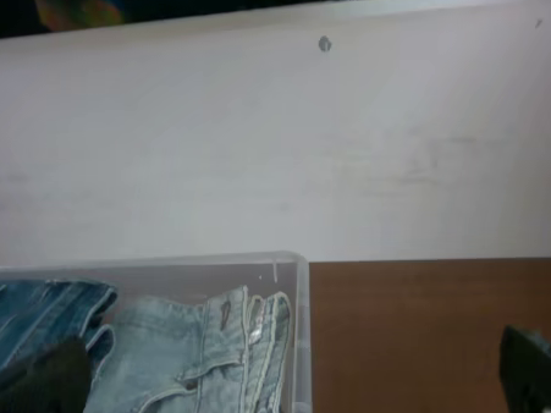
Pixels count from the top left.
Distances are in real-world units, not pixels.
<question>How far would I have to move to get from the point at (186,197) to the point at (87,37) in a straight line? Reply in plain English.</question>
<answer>~27.9 centimetres</answer>
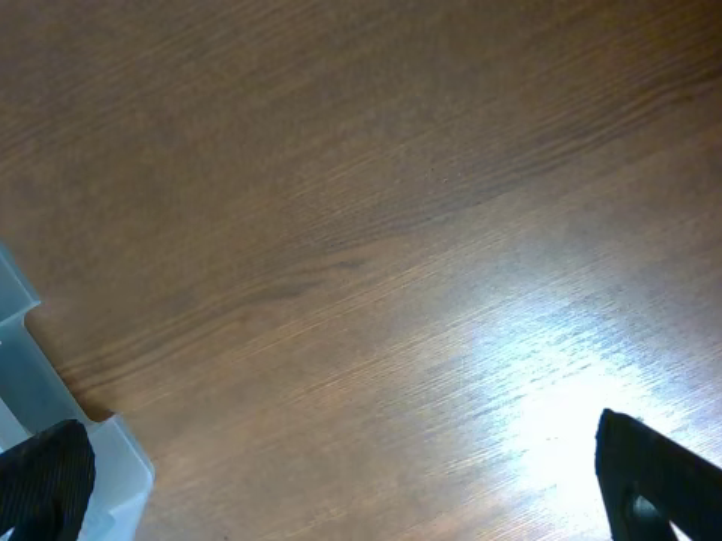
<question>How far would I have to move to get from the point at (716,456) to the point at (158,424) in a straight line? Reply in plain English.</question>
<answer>~45.6 centimetres</answer>
